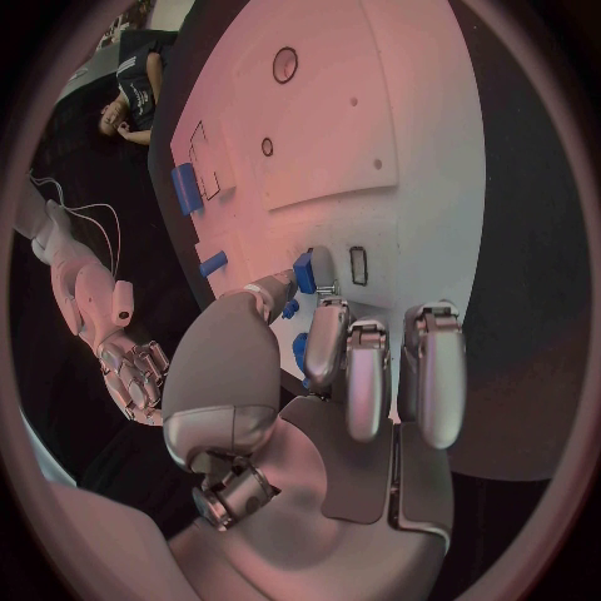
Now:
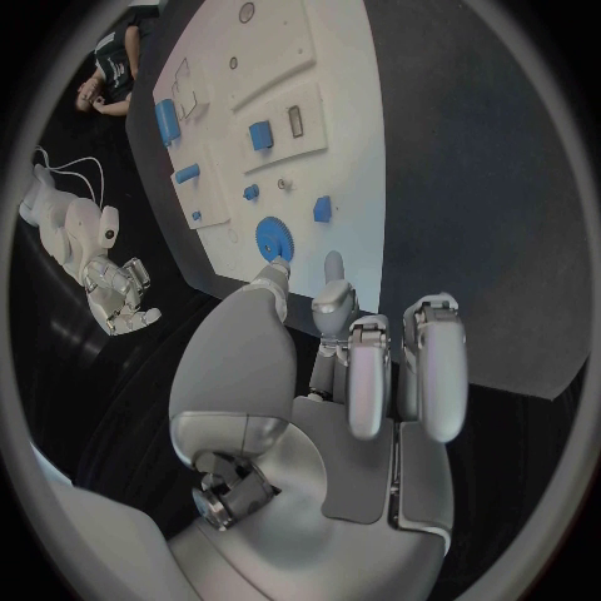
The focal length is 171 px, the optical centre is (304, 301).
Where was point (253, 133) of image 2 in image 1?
[300, 270]
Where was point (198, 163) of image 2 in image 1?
[225, 251]
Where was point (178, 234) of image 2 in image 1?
[203, 291]
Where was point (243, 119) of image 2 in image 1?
[283, 227]
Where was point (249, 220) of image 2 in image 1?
[285, 328]
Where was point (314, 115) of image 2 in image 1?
[386, 266]
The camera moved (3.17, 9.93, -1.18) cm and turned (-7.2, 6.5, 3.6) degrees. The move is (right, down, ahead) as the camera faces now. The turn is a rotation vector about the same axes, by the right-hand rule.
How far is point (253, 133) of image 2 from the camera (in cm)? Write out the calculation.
Same point in image 1: (300, 270)
Lens distortion: too large to triangulate
Depth by eye ≈ 13.4 cm
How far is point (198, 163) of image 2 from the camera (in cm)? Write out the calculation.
Same point in image 1: (225, 251)
Lens distortion: too large to triangulate
Depth by eye ≈ 20.5 cm
